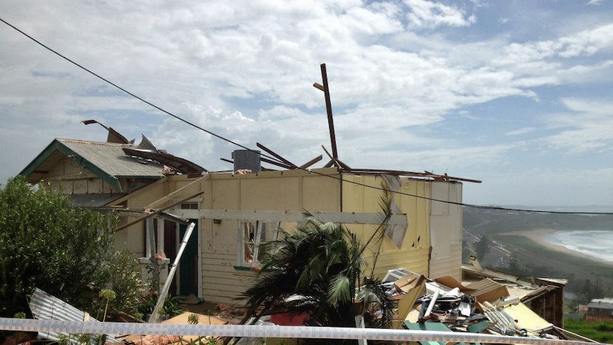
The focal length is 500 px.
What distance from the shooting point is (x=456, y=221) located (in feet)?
49.4

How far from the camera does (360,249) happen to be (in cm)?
747

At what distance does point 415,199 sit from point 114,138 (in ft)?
35.7

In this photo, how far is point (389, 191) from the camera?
38.6 feet

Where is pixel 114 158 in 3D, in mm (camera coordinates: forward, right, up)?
(14258, -5411, 402)

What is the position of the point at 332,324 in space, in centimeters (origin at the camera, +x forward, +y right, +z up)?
(718, 37, -216)

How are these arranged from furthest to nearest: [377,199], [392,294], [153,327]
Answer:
[377,199] > [392,294] > [153,327]

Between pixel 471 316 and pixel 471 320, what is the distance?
0.13m

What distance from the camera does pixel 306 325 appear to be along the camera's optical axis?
7.27 meters

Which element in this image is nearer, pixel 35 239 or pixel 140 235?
pixel 35 239

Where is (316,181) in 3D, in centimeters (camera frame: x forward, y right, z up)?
(1125, 23, -19)

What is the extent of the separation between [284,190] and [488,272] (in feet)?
29.7

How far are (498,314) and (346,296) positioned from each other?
4343 mm

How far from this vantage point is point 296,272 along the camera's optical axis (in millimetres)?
7453

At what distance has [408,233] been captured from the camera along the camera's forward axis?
504 inches

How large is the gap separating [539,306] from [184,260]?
1050 centimetres

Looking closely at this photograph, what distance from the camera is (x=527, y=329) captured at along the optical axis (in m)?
9.75

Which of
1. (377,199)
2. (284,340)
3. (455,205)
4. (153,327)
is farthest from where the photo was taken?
(455,205)

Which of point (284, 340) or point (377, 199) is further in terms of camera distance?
point (377, 199)

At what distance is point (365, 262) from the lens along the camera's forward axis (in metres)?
7.51

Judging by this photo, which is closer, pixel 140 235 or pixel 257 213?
pixel 257 213

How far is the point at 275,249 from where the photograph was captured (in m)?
7.50

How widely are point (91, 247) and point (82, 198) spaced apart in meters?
5.63
